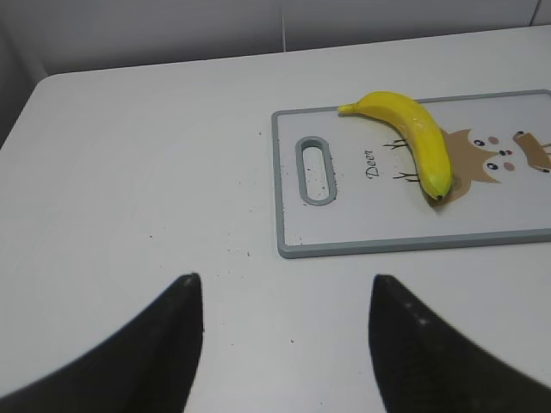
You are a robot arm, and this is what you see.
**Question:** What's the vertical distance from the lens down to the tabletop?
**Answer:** The camera is 35 cm above the tabletop.

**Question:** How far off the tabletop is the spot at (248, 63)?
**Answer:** Measured up from the tabletop, the spot at (248, 63) is at 0 cm.

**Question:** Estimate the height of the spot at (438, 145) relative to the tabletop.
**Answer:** The spot at (438, 145) is 4 cm above the tabletop.

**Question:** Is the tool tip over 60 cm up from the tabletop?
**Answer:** no

